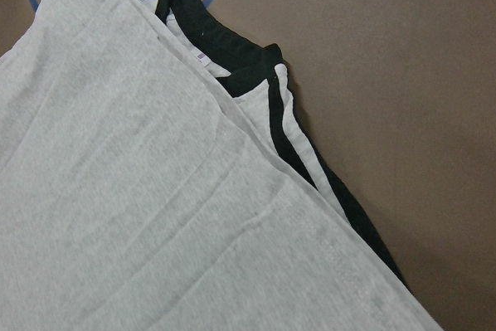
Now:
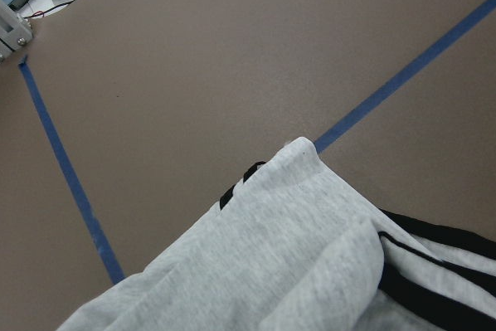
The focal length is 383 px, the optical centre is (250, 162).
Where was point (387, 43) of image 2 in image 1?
out of view
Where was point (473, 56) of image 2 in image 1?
out of view
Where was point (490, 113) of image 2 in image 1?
out of view
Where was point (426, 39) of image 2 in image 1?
out of view
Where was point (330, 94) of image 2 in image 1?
out of view
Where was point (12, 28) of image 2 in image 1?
out of view
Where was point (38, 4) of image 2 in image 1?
out of view
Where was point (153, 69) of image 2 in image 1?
out of view
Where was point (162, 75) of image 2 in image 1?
out of view
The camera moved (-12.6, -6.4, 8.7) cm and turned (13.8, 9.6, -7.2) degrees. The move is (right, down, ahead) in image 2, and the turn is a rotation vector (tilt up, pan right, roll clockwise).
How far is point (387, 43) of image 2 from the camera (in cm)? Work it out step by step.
Match in image 1: out of view, so can't triangulate
Estimated depth ≈ 29.7 cm
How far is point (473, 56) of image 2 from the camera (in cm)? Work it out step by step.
Match in image 1: out of view, so can't triangulate
Estimated depth ≈ 26.7 cm
